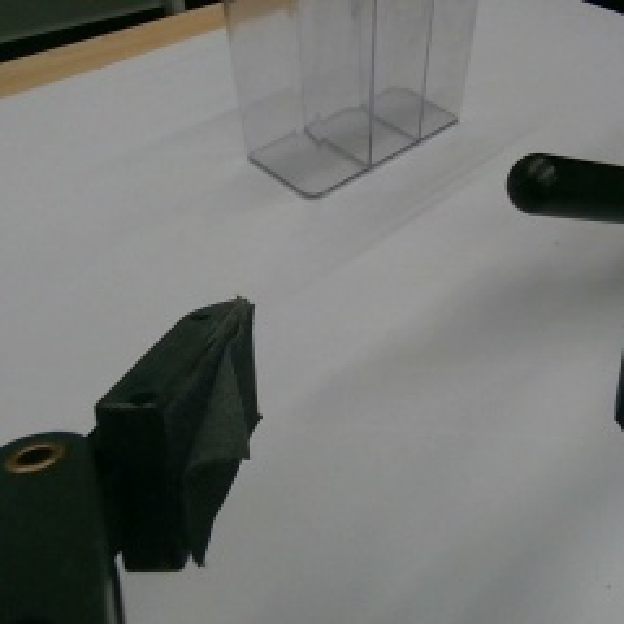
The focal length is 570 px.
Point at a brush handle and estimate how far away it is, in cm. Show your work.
Pixel: (622, 196)
Edge pixels: (616, 221), (622, 167)
Size in the image = sqrt((622 - 616)**2 + (221 - 167)**2) = 54 px
Actual size ~ 1.5 cm
Distance from the camera = focal length * actual size / size in the image = 570 * 1.5 / 54 = 15.8 cm
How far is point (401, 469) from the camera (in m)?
0.196
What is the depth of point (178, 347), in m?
0.080
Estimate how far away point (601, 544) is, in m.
0.181
